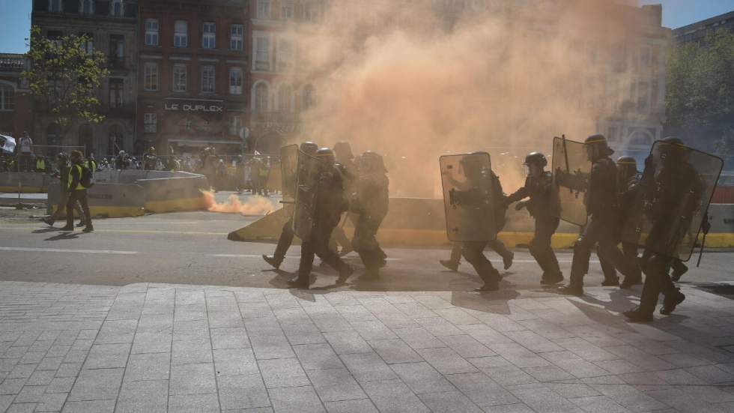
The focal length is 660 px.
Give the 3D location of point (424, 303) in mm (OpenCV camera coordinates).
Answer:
(520, 876, 5969)

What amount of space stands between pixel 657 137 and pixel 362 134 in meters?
13.9

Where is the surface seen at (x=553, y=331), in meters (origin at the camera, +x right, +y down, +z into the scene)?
(1.46, 0.98, 5.17)

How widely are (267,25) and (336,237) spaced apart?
27.0m

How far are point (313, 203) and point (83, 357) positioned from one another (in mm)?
3222

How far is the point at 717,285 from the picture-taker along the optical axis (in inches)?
303

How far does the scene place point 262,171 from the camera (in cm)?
2469

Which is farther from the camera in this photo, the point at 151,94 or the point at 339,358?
the point at 151,94

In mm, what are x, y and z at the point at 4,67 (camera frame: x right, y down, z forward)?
(-24107, -9274, 43812)

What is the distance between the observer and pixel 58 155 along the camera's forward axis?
21875 mm

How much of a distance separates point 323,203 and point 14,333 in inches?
129

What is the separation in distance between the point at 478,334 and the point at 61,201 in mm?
10973

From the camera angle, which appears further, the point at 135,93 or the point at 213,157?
the point at 135,93

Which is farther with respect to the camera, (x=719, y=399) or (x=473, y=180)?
(x=473, y=180)

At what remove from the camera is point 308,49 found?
2503 centimetres

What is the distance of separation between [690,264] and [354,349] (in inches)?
303

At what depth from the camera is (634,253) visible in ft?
24.2

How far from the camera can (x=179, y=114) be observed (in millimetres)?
43031

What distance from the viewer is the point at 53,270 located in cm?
800

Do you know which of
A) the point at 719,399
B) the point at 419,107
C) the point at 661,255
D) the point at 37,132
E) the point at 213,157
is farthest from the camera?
the point at 37,132

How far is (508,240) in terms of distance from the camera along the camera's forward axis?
1191cm

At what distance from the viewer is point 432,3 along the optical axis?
19922 millimetres

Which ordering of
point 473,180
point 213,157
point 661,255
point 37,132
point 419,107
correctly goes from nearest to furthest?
point 661,255 → point 473,180 → point 419,107 → point 213,157 → point 37,132
